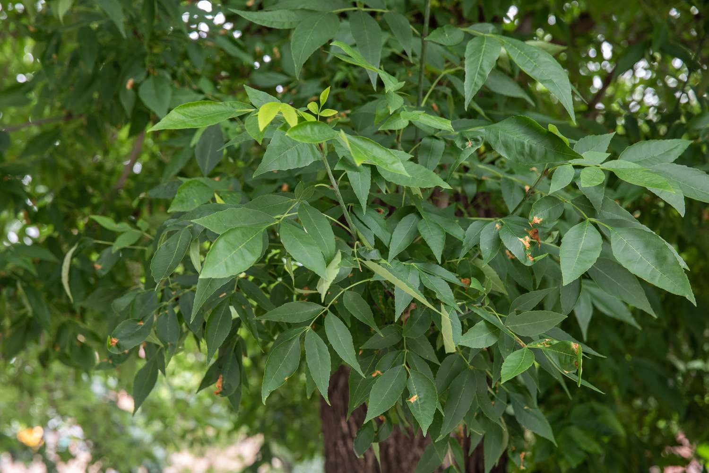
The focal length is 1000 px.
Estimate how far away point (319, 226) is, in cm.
78.8
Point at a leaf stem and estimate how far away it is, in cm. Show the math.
Position in the image: (337, 190)
Endpoints: (319, 144), (356, 241)
Apparent span = sqrt((356 - 319)^2 + (241 - 144)^2) = 104 px
Real span ≈ 8.1 cm
Distance = focal length * real span / apparent span = 1000 * 8.1 / 104 = 77.9 cm
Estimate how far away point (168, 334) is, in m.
0.97
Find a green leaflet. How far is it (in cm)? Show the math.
Position in the image: (201, 114)
Endpoints: (148, 130), (252, 107)
Apparent span = sqrt((252 - 148)^2 + (130 - 107)^2) = 107 px
Real span ≈ 8.2 cm
Distance = focal length * real span / apparent span = 1000 * 8.2 / 107 = 76.6 cm
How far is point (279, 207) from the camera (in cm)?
81.2
